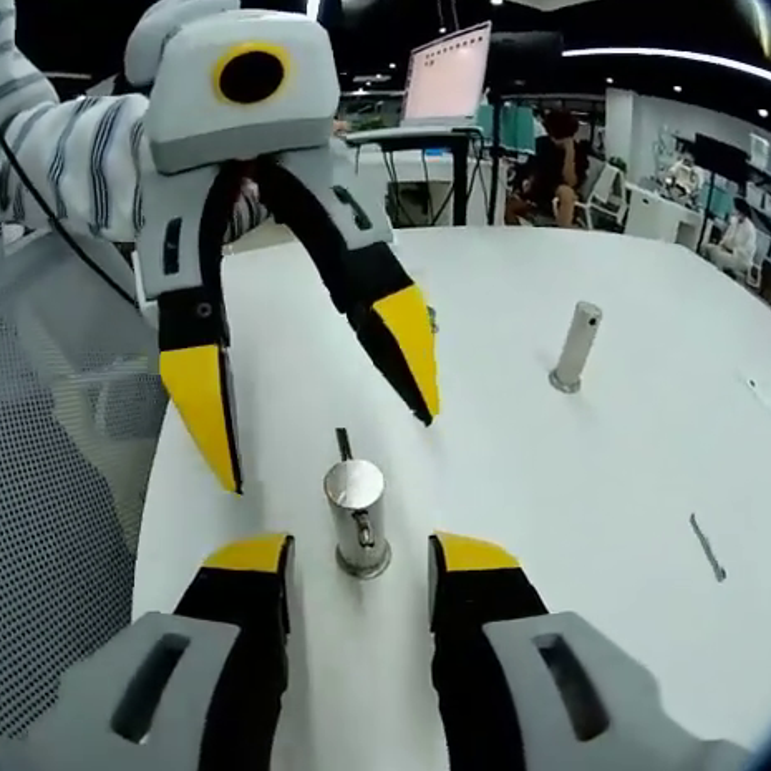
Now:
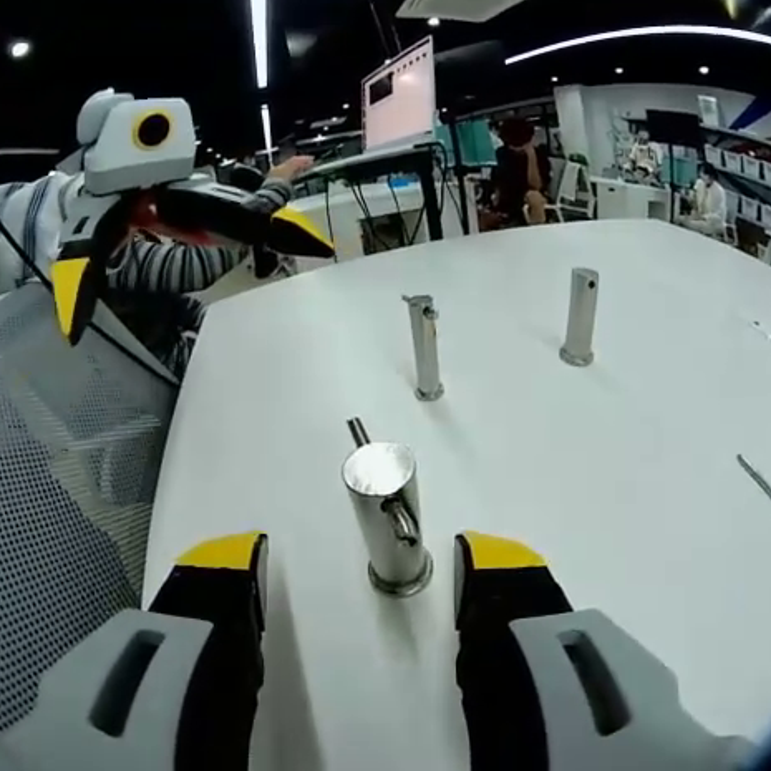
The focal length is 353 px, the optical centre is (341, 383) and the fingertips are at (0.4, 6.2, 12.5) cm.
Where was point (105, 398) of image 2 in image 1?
[104, 336]
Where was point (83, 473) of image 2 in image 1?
[80, 405]
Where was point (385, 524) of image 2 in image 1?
[353, 527]
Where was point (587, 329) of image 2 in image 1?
[580, 361]
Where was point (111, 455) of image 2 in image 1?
[107, 389]
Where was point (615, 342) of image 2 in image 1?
[606, 375]
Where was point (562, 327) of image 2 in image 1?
[557, 352]
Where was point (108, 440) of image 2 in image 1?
[106, 377]
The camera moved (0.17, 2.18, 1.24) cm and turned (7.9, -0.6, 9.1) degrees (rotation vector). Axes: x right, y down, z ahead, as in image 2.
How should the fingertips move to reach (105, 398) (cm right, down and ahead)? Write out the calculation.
Match in image 1: (104, 336)
Lens distortion: too large to triangulate
Estimated depth ≈ 23.4 cm
Right of the camera ≈ -18.8 cm
Down from the camera ≈ 1.2 cm
From the fingertips = (right, down, depth) − fingertips = (-18.8, 1.2, 23.4) − (0.4, 6.2, 12.5) = (-19.2, -5.0, 10.9) cm
Would closing now pinch that exact spot? no
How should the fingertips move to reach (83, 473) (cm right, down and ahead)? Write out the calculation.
Match in image 1: (80, 405)
Lens distortion: too large to triangulate
Estimated depth ≈ 18.6 cm
Right of the camera ≈ -17.5 cm
Down from the camera ≈ 6.1 cm
From the fingertips = (right, down, depth) − fingertips = (-17.5, 6.1, 18.6) − (0.4, 6.2, 12.5) = (-17.9, -0.1, 6.1) cm
Would closing now pinch that exact spot? no
